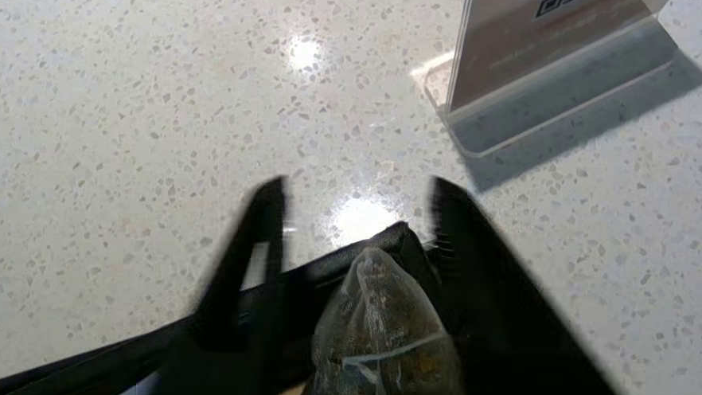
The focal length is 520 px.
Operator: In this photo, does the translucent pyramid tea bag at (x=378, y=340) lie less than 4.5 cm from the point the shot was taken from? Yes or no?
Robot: no
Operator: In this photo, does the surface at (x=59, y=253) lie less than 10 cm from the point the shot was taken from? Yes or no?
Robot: no
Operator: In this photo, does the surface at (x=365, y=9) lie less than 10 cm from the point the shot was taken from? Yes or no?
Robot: no
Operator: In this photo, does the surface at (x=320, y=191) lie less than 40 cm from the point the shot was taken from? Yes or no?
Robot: yes
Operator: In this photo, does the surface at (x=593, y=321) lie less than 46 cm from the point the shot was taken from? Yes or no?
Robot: yes
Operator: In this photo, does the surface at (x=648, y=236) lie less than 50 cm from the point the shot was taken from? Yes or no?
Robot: yes
